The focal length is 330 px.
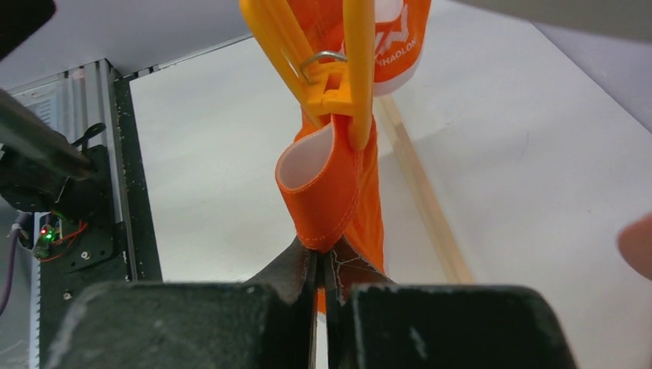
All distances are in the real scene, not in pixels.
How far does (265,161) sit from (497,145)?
1.114ft

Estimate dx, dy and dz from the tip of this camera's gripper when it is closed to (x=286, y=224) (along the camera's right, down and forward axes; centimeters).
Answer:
(-5.0, 3.5, 30.3)

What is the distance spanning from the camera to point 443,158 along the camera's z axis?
475 millimetres

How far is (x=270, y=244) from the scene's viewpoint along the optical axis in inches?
17.37

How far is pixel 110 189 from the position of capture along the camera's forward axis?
494 millimetres

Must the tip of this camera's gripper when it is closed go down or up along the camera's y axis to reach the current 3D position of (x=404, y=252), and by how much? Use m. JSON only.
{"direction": "down", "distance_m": 0.068}

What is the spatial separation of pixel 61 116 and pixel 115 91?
9.8 cm

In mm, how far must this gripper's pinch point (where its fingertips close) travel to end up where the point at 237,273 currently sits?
316

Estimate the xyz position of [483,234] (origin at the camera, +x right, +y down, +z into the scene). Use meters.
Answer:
(0.203, 0.062, 0.422)

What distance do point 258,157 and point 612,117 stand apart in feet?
1.71

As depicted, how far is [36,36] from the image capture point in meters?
0.56

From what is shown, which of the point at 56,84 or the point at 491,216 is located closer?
the point at 491,216

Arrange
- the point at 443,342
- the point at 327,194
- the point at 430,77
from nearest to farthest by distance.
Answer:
the point at 443,342, the point at 327,194, the point at 430,77

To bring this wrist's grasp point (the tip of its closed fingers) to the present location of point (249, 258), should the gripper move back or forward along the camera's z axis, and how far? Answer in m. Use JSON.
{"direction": "forward", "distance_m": 0.286}

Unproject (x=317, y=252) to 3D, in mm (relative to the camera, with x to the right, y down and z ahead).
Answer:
(-2, 20, 102)

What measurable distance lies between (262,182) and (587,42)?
21.05 inches

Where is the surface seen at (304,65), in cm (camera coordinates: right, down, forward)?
(-0.6, -3.6, 10.1)

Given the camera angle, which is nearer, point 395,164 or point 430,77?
point 395,164

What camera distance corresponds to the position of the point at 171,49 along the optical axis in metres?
0.67

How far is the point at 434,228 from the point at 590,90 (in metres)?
0.34

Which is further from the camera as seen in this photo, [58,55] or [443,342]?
[58,55]

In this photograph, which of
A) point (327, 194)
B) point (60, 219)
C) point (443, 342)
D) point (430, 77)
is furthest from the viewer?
point (430, 77)

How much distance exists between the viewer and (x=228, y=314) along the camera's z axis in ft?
0.11

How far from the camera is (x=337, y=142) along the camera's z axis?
10.0 centimetres

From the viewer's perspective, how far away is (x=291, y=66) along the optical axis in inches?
3.93

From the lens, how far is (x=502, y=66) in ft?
1.77

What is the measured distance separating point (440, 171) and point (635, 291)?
0.25 meters
